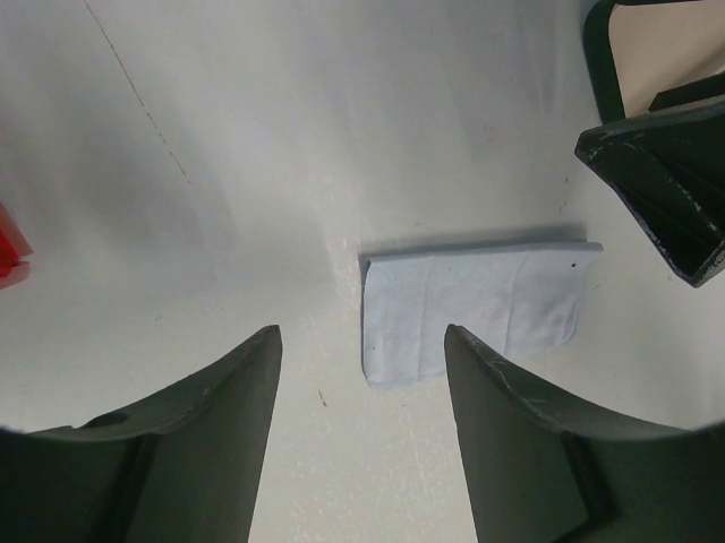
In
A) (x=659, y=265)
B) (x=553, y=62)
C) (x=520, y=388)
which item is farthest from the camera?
(x=659, y=265)

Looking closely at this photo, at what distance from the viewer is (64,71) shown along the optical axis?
12.9 centimetres

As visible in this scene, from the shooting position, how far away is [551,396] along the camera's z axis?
86mm

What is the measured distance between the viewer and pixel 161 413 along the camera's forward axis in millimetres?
78

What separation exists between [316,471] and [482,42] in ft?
0.677

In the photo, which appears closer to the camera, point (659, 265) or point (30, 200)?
point (30, 200)

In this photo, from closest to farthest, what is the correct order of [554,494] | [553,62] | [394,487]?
[554,494], [553,62], [394,487]

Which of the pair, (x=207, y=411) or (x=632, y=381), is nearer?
(x=207, y=411)

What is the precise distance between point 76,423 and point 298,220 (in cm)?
10.8

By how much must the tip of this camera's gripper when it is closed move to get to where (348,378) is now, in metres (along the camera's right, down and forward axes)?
(-0.006, 0.030, 0.053)

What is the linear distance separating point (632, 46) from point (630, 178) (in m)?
0.092

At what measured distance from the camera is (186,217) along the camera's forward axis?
0.155m

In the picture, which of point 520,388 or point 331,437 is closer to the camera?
point 520,388

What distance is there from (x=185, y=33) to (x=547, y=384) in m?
0.146

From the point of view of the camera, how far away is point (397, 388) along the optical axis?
0.216m

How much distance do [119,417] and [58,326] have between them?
93 mm

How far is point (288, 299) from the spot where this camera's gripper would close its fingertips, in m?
0.043

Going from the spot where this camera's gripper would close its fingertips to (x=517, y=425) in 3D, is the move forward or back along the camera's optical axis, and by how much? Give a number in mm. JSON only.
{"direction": "back", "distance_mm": 69}

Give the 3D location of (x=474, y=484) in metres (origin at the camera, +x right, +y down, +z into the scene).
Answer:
(0.028, 0.054, 0.113)

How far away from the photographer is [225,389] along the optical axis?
0.094 m

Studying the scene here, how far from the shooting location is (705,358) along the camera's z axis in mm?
343

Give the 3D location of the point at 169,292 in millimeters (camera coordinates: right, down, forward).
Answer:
(-71, 6, 159)

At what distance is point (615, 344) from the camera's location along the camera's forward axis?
0.286 metres

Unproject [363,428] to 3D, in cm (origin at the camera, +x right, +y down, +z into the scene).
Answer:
(-0.2, 7.4, 21.4)

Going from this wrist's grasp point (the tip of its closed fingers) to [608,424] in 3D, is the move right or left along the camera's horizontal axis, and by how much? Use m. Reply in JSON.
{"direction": "right", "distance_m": 0.039}

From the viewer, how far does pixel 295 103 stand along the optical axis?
160 millimetres

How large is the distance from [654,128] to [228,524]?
18.5 cm
